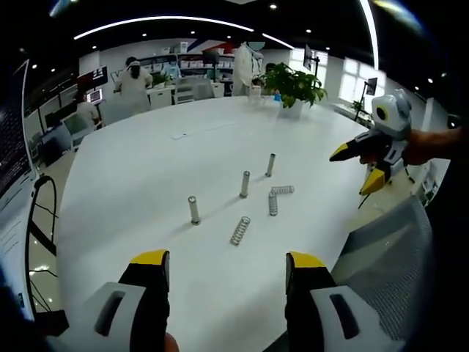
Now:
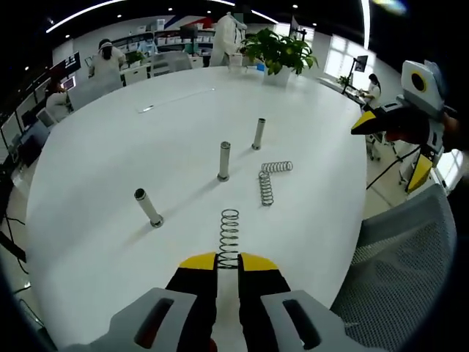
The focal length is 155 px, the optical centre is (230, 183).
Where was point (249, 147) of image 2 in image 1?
[263, 174]
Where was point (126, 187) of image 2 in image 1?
[170, 197]
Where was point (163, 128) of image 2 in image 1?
[197, 155]
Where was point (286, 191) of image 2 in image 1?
[288, 207]
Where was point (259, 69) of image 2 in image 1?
[275, 99]
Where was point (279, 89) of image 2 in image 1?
[293, 122]
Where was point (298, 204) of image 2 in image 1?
[296, 216]
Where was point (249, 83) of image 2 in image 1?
[266, 116]
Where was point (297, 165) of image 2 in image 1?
[297, 189]
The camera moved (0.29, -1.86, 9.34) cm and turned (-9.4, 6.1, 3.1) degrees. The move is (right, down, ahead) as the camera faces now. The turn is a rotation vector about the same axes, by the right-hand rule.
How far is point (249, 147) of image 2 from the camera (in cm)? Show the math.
In image 1: (263, 174)
Lens distortion: small
With the camera's turn undone = (263, 174) rotated by (9.4, -6.1, -3.1) degrees = (245, 147)
Shift in x = 245 - 249 = -4 px, too small to triangulate
Depth ≈ 27.8 cm
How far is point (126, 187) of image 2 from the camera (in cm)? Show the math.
In image 1: (170, 197)
Lens distortion: too large to triangulate
Depth ≈ 19.7 cm
